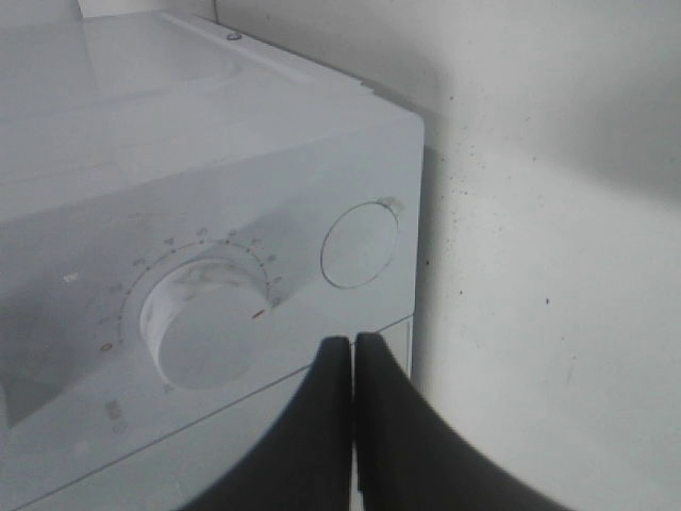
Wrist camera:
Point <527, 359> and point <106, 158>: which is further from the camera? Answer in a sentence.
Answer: My answer is point <527, 359>.
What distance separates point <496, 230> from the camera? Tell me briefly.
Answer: Around 19.6 centimeters.
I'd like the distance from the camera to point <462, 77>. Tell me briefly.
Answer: Estimated at 19.1 centimeters.
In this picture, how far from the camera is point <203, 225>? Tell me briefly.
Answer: Estimated at 15.5 centimeters.
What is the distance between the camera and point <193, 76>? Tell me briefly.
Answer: 22.8 centimeters or so.
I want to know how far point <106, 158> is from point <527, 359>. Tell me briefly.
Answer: Just about 15.6 centimeters.
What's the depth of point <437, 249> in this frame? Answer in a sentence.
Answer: I'd say 22.6 centimeters.
